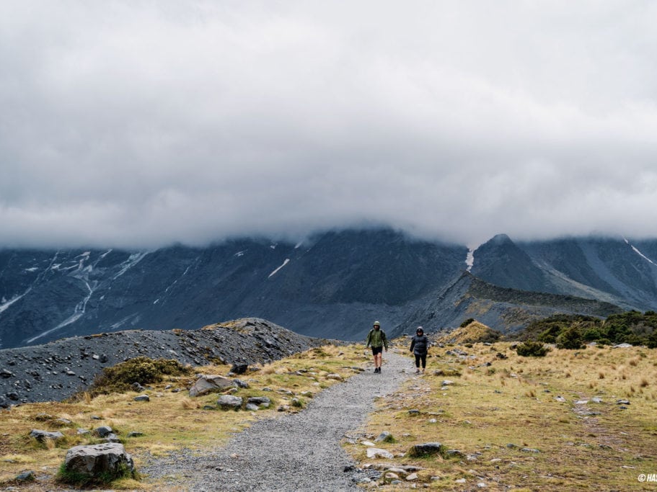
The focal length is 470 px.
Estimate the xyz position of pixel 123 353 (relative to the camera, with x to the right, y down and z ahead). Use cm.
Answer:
(-1420, 750, 3347)

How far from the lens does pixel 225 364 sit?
1492 inches

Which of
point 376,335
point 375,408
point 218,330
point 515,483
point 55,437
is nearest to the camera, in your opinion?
point 515,483

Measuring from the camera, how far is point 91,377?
1175 inches

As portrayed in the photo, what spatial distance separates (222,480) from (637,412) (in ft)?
51.2

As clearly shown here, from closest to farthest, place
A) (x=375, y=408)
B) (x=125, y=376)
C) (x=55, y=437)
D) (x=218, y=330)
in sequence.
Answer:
(x=55, y=437) < (x=375, y=408) < (x=125, y=376) < (x=218, y=330)

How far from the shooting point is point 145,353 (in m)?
34.3

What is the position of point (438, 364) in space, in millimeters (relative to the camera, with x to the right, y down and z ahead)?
(8248, 8982, 35381)

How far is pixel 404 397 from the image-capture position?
832 inches

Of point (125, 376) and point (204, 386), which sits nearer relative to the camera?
point (204, 386)

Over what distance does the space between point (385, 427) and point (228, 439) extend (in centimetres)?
498

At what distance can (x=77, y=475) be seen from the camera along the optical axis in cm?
941

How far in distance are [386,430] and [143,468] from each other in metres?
7.18

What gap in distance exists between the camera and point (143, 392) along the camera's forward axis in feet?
72.7

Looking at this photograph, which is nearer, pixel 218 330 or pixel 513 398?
pixel 513 398

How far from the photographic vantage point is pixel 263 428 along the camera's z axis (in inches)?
600

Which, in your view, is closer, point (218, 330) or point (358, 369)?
point (358, 369)

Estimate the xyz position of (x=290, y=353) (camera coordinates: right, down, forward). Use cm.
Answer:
(-416, 1183, 5213)

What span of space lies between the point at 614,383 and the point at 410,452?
1781cm

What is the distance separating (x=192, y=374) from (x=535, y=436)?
1974cm

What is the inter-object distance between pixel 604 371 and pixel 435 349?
2464 cm

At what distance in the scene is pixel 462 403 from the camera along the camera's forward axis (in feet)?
63.8

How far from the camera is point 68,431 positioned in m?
13.7
